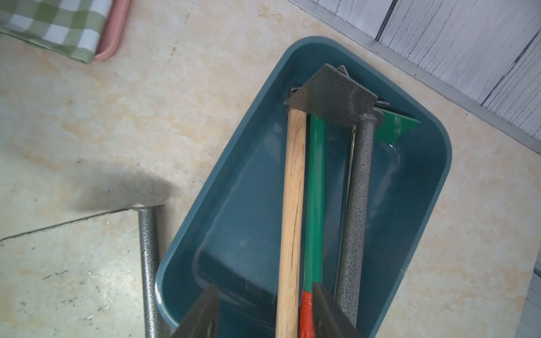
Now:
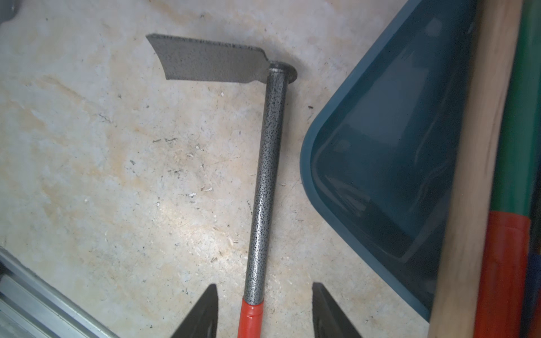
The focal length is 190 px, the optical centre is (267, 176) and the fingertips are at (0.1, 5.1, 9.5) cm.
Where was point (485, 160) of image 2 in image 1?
[290, 258]
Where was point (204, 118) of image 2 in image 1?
[93, 246]
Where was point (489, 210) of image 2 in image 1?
[298, 294]
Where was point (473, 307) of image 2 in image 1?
out of view
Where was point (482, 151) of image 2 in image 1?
[288, 251]
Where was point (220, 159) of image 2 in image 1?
[113, 278]
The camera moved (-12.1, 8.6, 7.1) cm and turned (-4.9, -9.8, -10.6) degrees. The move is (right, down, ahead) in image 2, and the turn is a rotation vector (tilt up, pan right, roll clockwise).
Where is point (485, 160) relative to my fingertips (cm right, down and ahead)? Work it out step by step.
Same point in image 1: (290, 258)
Lens distortion: small
Corrected for the turn = (290, 258) rotated by (4.9, 9.8, 10.6) degrees = (308, 247)
Shift in x = 308 - 485 = -177 px
Pixels from centre = 308 - 267 = 41 px
Depth = (focal length * move right - pixels from centre * move ahead) / shift = (190 * (-12.1) - 41 * 7.1) / (-177) = (-2299 - 291.1) / (-177) = -2590.1 / (-177) = 14.6 cm
Right of the camera: about 16.9 cm
Down from the camera: about -1.2 cm
Offset = (right, down, depth) - fingertips = (16.9, -1.2, 14.6) - (0.1, 5.1, 9.5) = (16.8, -6.3, 5.1) cm
Between the fingers? no
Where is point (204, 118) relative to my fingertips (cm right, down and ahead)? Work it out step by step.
Same point in image 1: (93, 246)
Lens distortion: small, but non-square pixels can throw off triangulation
Estimated depth: about 21.8 cm
Right of the camera: about -7.2 cm
Down from the camera: about -6.2 cm
Offset = (right, down, depth) - fingertips = (-7.2, -6.2, 21.8) - (0.1, 5.1, 9.5) = (-7.3, -11.3, 12.3) cm
Between the fingers? no
